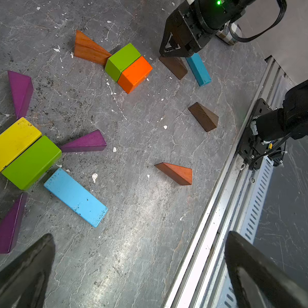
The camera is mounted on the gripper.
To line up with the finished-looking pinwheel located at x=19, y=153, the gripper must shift left.
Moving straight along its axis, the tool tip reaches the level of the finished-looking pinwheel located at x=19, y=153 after 115 mm.
